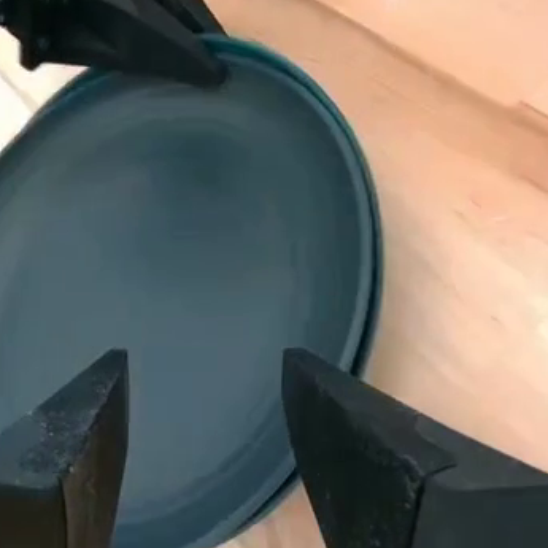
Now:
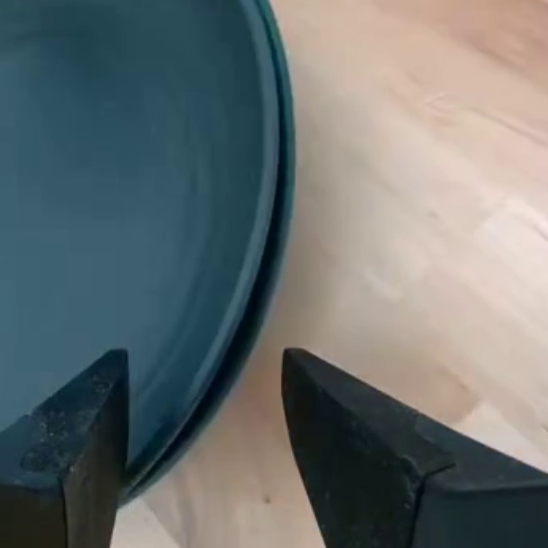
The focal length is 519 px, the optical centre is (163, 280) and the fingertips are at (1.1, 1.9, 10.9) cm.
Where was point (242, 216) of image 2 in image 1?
[341, 312]
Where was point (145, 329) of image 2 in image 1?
[246, 407]
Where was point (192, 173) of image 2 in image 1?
[299, 275]
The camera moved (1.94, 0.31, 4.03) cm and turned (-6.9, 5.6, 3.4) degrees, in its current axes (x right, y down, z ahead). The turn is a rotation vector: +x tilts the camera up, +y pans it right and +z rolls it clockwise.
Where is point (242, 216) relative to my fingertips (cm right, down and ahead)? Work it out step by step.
In image 1: (341, 312)
Lens distortion: small
Without the rotation = (341, 312) rotated by (6.9, -5.6, -3.4) degrees = (286, 241)
Shift in x = 286 - 242 = 44 px
Pixels from centre = 286 - 163 = 123 px
Depth = (focal length * move right - pixels from centre * move ahead) / shift = (519 * 1.94 - 123 * 4.03) / 44 = (1006.86 - 495.69) / 44 = 511.17 / 44 = 11.6 cm
Right of the camera = (x - centre x) * depth / focal length = (242 - 163) * 11.6 / 519 = 1.8 cm
Down from the camera = (y - centre y) * depth / focal length = (216 - 280) * 11.6 / 519 = -1.4 cm
Offset = (right, down, depth) - fingertips = (1.8, -1.4, 11.6) - (1.1, 1.9, 10.9) = (0.7, -3.3, 0.7) cm
Between the fingers? no
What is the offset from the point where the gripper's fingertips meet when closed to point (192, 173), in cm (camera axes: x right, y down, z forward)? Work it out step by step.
In image 1: (299, 275)
Lens distortion: small
Without the rotation = (299, 275) rotated by (6.9, -5.6, -3.4) degrees = (245, 206)
Shift in x = 245 - 192 = 53 px
Pixels from centre = 245 - 163 = 82 px
Depth = (focal length * move right - pixels from centre * move ahead) / shift = (519 * 1.94 - 82 * 4.03) / 53 = (1006.86 - 330.46) / 53 = 676.4 / 53 = 12.8 cm
Right of the camera = (x - centre x) * depth / focal length = (192 - 163) * 12.8 / 519 = 0.7 cm
Down from the camera = (y - centre y) * depth / focal length = (173 - 280) * 12.8 / 519 = -2.6 cm
Offset = (right, down, depth) - fingertips = (0.7, -2.6, 12.8) - (1.1, 1.9, 10.9) = (-0.4, -4.5, 1.9) cm
Between the fingers? no
